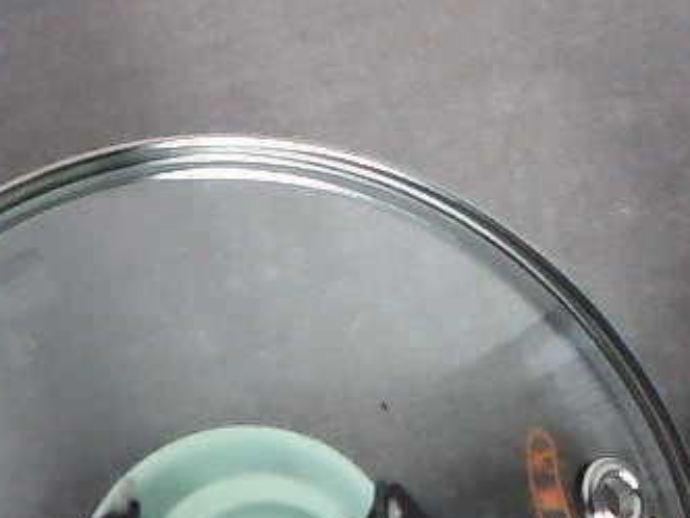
Find the distance between the surface at column 50, row 498 and the camera. Report lengths in cm. That's 39cm.
Distance of the surface at column 273, row 40 from the lens, in cm? It's roughly 49cm from the lens.
Which of these is closer to the viewer: the surface at column 501, row 119 or the surface at column 92, row 471? The surface at column 92, row 471 is closer to the camera.
Estimate depth: the surface at column 244, row 504. Report lengths in cm. I'd estimate 11cm.
Depth of the surface at column 643, row 184 from the viewer, in cm? 48cm from the camera.
Quick one: depth of the surface at column 460, row 217, in cm? Maybe 18cm.
